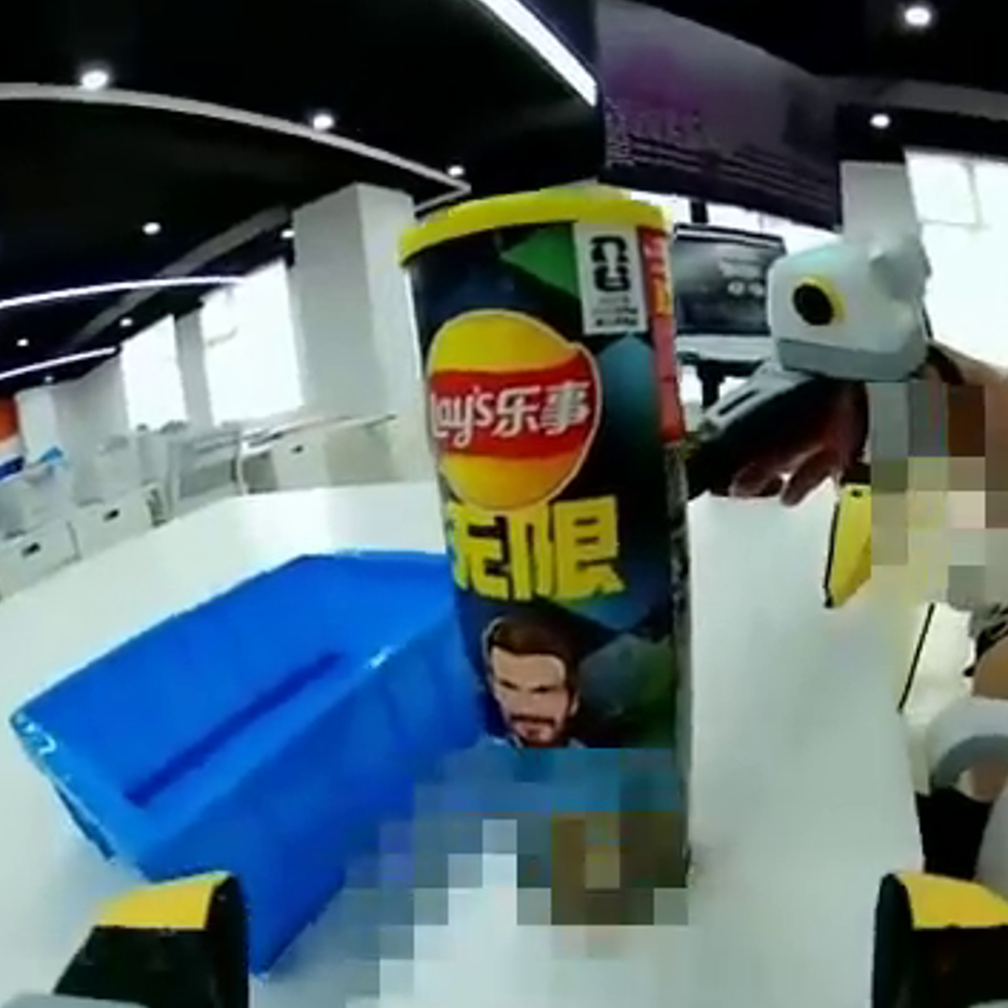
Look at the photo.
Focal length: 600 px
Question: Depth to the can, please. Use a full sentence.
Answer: Relative to the camera, the can sits at a depth of 4.4 in.

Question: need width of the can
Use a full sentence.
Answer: A grasp on the can requires a jaw opening of about 2.2 in.

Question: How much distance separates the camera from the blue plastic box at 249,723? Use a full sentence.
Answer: Seen from the camera, the blue plastic box at 249,723 lies at a depth of 12.4 in.

